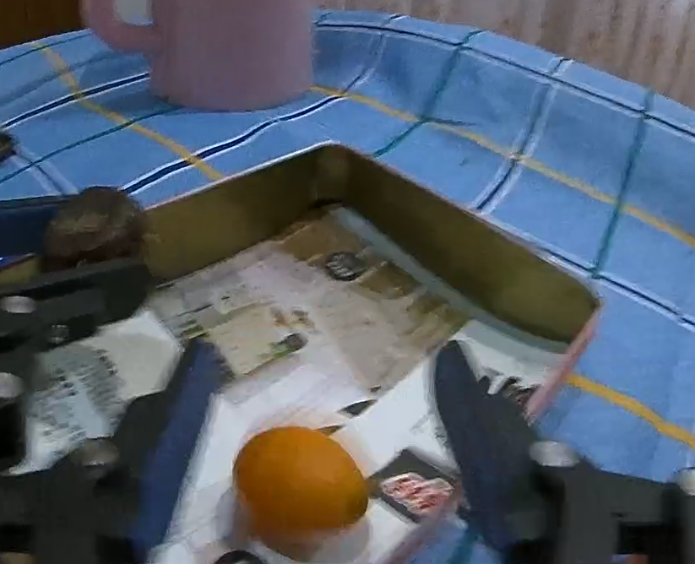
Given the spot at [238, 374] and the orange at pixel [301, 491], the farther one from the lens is the spot at [238, 374].
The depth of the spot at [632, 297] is 24.5 cm.
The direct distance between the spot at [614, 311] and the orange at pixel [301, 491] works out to 18.8 cm.
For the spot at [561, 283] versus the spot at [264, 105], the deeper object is the spot at [264, 105].
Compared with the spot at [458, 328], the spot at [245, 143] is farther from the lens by 10.3 cm.
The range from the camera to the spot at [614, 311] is 23.8 cm.
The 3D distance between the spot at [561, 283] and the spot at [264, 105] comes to 27.3 cm.
